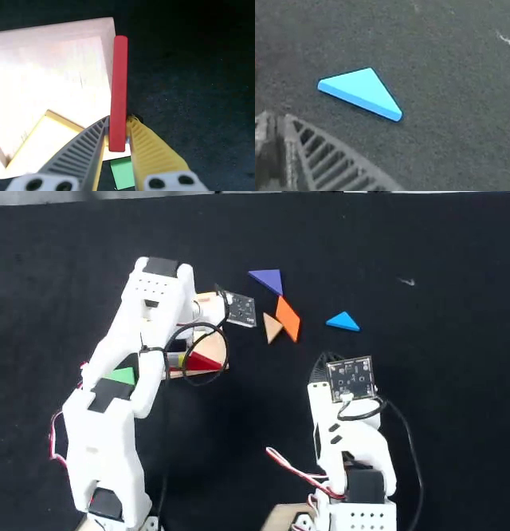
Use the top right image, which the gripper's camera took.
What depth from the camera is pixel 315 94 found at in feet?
0.815

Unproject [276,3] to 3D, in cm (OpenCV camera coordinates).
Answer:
(-6.9, -6.0, 28.6)

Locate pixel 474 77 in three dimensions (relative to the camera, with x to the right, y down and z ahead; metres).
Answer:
(0.059, -0.013, 0.309)

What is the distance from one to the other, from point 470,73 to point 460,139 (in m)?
0.057

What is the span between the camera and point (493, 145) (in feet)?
0.910

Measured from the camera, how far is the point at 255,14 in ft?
0.898

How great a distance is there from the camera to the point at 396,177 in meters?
0.239

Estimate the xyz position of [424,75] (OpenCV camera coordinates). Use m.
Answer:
(0.026, -0.013, 0.293)

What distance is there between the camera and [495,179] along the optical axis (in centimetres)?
26.3

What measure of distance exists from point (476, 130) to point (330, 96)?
0.089 m

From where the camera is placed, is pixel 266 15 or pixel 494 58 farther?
pixel 494 58

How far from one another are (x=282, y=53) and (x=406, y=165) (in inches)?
3.68

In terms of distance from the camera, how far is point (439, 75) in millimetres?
298

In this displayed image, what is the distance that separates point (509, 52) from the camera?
0.339m

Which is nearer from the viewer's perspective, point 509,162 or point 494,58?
point 509,162

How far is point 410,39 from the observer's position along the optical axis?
1.017 ft

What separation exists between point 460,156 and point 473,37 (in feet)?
0.349

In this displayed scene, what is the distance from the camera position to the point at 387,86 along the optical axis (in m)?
0.275

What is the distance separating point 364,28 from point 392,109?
0.072 metres

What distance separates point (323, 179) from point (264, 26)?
0.603 feet
